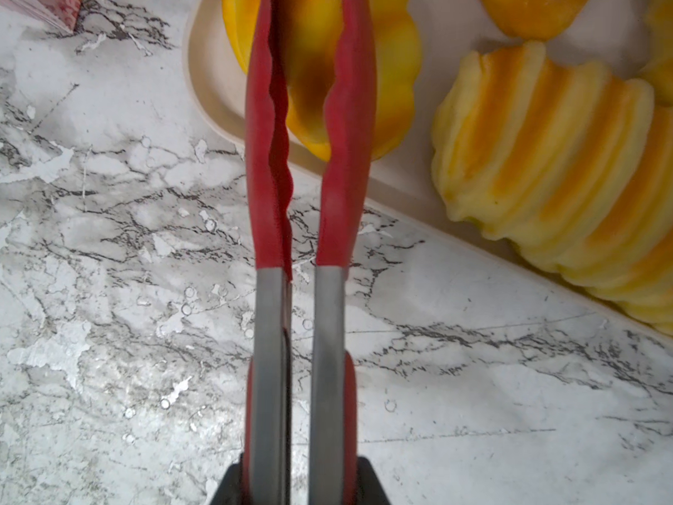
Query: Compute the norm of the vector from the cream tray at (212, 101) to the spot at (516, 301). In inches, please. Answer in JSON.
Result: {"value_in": 6}
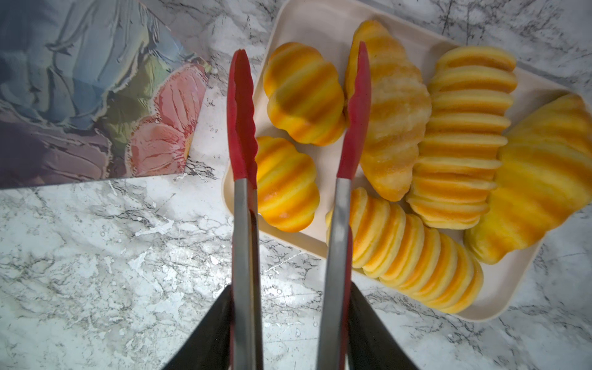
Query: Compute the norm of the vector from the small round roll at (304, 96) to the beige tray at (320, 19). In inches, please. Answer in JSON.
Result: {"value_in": 4}
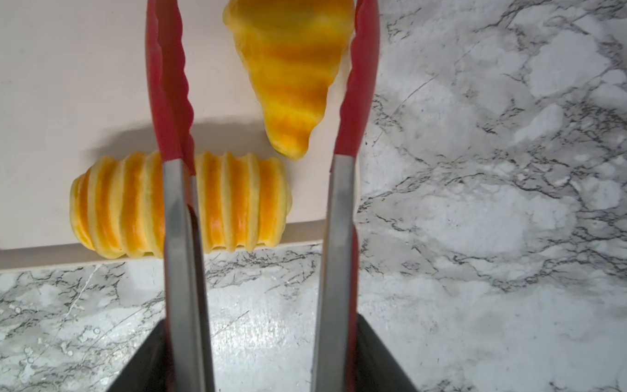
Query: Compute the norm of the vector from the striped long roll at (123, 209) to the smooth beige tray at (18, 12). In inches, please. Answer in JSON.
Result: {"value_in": 6}
